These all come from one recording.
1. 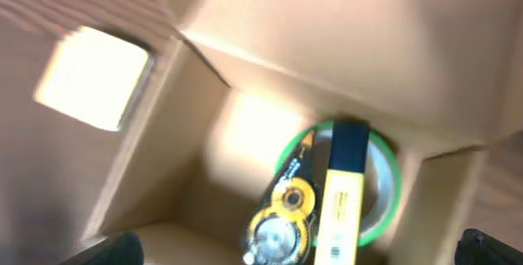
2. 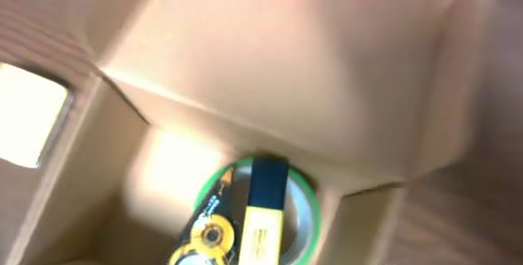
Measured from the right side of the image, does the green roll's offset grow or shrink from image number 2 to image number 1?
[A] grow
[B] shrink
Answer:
B
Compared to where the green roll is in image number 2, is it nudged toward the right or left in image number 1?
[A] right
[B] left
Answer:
A
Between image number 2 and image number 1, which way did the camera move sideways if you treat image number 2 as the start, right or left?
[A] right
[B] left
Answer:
B
